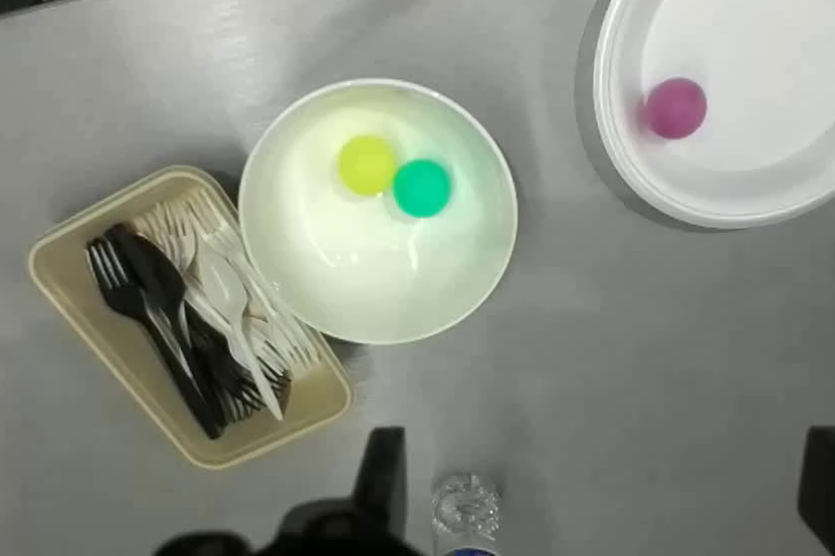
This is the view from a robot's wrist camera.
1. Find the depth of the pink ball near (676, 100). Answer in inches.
Around 19.0 inches.
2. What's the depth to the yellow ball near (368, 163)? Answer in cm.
Maybe 49.0 centimeters.
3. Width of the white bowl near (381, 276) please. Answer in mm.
roughly 175 millimeters
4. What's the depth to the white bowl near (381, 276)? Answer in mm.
The camera is 543 millimeters from the white bowl near (381, 276).
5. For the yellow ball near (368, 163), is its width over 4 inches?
nope
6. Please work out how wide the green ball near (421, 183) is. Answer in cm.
Around 3.9 centimeters, I'd say.
